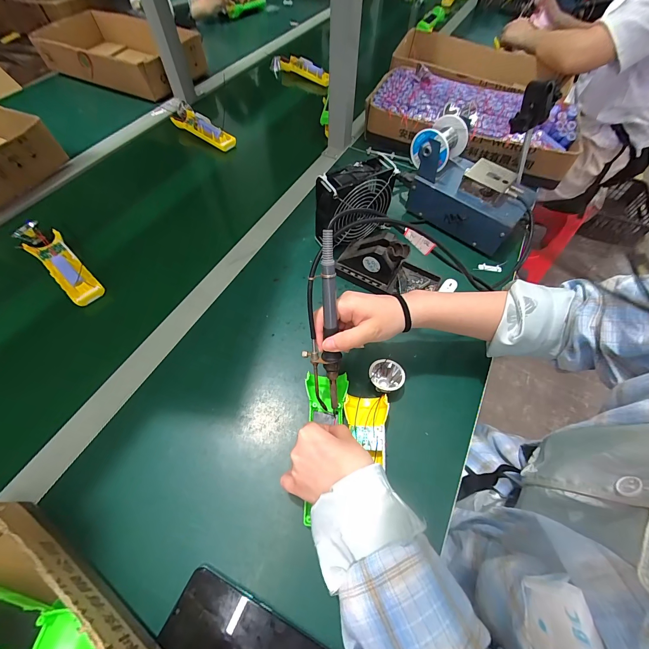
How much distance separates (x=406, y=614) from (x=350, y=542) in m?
0.054

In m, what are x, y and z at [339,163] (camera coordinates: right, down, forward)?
(0.033, -0.341, 0.651)

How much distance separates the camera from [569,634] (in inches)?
6.78

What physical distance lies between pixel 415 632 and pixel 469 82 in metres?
0.972

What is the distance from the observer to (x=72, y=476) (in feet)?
1.116

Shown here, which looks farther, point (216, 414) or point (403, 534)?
point (216, 414)

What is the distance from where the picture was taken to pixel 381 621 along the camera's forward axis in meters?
0.211

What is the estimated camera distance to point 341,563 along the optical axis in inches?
9.93

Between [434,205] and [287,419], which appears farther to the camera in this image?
[434,205]

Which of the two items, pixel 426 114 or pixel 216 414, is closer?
pixel 216 414

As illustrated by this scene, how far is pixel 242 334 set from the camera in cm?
43.7

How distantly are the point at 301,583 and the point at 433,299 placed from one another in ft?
1.042

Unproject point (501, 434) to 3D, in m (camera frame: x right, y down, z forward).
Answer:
(0.287, 0.178, 0.499)

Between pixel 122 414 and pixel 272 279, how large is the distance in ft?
0.883

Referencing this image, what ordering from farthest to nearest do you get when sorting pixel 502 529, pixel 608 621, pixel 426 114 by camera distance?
pixel 426 114 → pixel 502 529 → pixel 608 621

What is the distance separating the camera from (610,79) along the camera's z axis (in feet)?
2.624

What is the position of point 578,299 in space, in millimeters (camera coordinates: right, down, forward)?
(265, -26, 321)

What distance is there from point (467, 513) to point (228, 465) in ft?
0.912

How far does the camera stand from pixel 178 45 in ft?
2.271

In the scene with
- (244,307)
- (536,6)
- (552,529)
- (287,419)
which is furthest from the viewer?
(536,6)

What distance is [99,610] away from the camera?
0.806 ft

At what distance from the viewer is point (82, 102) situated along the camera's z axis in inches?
31.28

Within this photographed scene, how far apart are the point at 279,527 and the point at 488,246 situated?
1.669 ft
